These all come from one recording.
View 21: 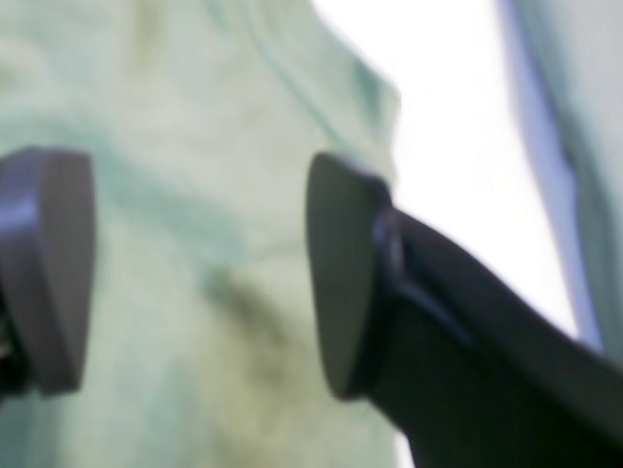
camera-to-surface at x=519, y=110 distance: 24 cm.
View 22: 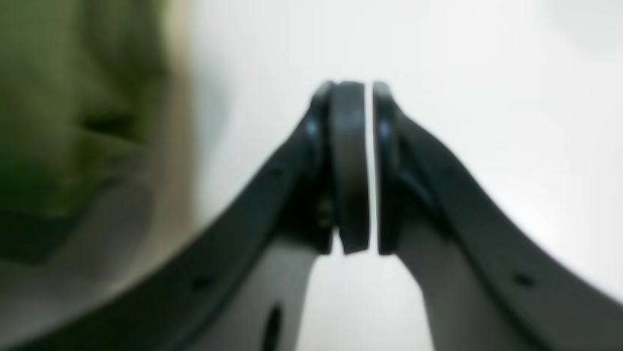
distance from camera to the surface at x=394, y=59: 19 cm.
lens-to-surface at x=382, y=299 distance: 18 cm.
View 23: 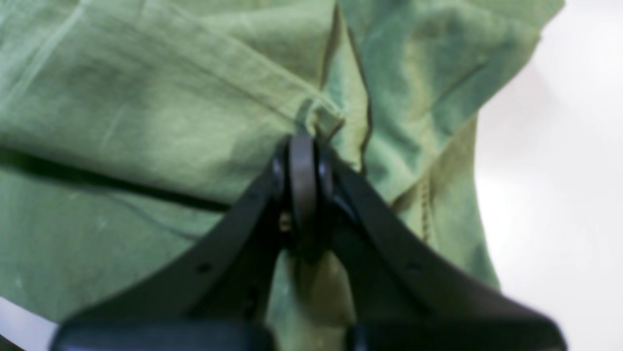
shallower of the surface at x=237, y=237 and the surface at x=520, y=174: The surface at x=237, y=237.
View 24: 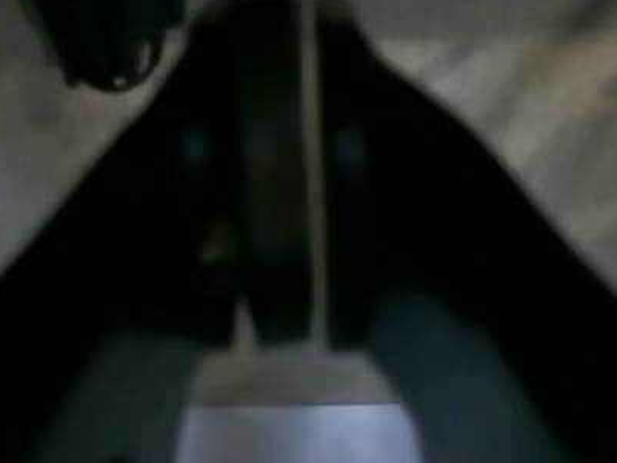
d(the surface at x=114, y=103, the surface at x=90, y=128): 4 cm.
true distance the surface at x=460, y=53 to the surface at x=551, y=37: 8 cm.
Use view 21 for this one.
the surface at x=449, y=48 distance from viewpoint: 23 cm.
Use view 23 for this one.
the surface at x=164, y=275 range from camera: 6 cm.
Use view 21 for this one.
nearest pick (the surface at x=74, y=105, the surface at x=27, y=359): The surface at x=27, y=359.
